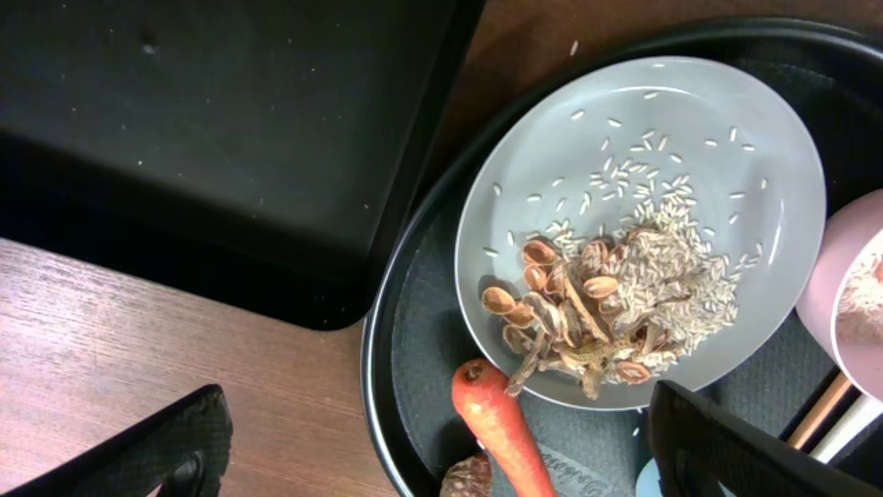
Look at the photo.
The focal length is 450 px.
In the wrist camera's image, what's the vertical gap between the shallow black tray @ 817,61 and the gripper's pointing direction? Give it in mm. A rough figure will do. 60 up
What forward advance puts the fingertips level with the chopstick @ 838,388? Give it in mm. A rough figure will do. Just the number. 140
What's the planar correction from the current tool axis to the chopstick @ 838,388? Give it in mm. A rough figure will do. 247 right / 127 down
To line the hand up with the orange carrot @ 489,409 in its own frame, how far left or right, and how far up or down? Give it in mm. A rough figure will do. 26 right / 113 down
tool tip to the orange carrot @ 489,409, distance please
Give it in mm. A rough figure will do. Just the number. 160
